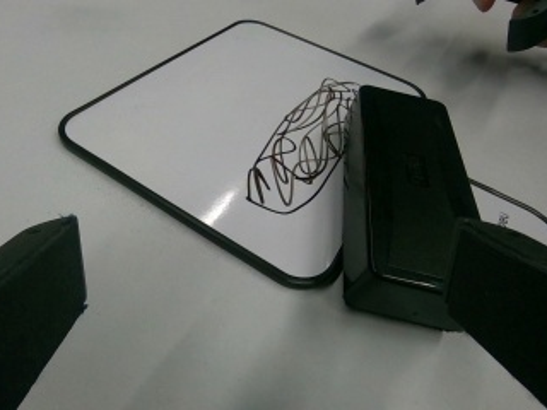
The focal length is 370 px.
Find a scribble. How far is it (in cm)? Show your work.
Pixel: (298, 161)
Opposite edges: (279, 126), (336, 163)
Span in the image = √((336 - 279)² + (163 - 126)²) = 68 px
Real span ≈ 4.0 cm
Depth = focal length · real span / span in the image = 370 · 4.0 / 68 = 21.8 cm
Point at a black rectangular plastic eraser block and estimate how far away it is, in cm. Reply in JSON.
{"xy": [407, 193], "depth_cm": 15.0}
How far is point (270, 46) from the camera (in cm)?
28.5
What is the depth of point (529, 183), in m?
0.22
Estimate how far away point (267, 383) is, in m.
0.13
